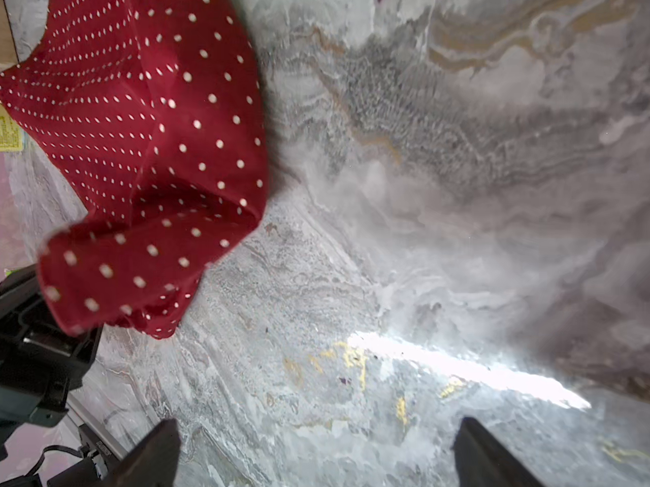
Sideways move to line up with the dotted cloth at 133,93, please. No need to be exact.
It's 11cm to the left.
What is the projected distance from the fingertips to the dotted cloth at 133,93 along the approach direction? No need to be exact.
Roughly 16cm.
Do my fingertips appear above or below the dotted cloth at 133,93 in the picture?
In the picture, the fingertips are below the dotted cloth at 133,93.
